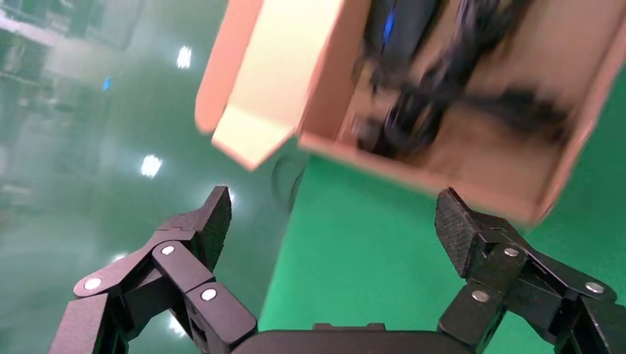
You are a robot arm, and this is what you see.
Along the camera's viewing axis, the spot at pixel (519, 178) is 22.3 cm out.
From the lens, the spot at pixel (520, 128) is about 22.1 cm away.
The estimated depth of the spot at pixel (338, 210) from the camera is 29.6 cm.
